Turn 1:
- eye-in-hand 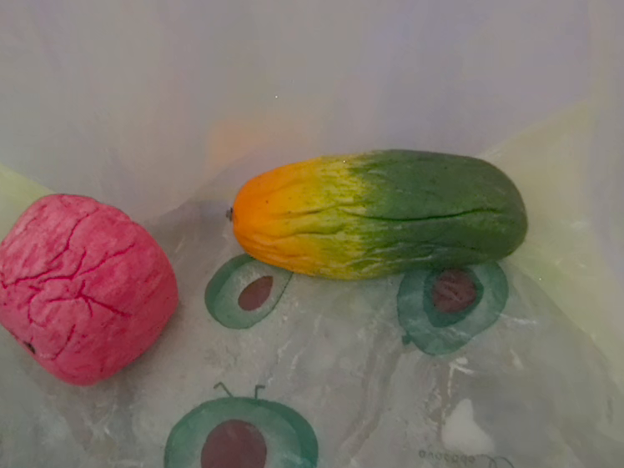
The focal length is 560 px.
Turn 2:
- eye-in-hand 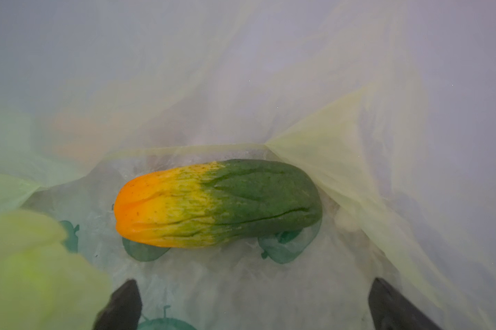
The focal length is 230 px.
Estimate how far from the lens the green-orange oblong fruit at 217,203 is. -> 0.136m
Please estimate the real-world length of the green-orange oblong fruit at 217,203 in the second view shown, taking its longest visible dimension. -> 0.126m
